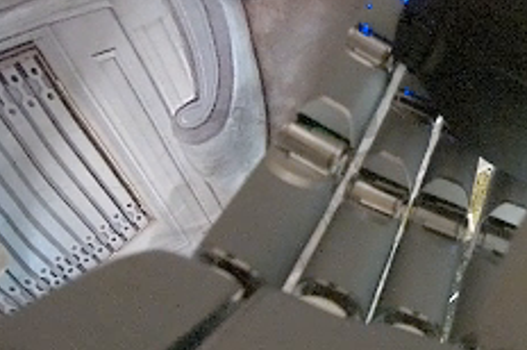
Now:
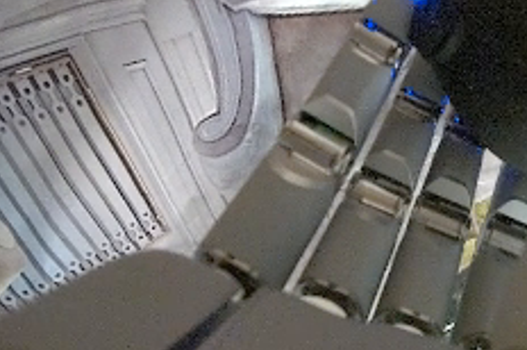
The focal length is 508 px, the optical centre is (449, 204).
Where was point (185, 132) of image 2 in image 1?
[163, 121]
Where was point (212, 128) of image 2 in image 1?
[191, 115]
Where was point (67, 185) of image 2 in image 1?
[44, 180]
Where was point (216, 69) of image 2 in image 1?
[191, 54]
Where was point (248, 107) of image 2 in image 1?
[228, 92]
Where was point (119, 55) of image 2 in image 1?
[87, 45]
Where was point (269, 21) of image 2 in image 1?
[243, 2]
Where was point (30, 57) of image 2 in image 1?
out of view
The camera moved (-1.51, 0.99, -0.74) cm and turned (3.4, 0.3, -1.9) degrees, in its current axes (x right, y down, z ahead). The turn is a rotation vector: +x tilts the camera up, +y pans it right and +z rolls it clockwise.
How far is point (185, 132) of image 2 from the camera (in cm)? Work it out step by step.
Same point in image 1: (163, 121)
Lens distortion: small, but non-square pixels can throw off triangulation
Depth ≈ 46.3 cm
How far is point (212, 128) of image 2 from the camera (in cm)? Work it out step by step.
Same point in image 1: (191, 115)
Lens distortion: small, but non-square pixels can throw off triangulation
Depth ≈ 48.3 cm
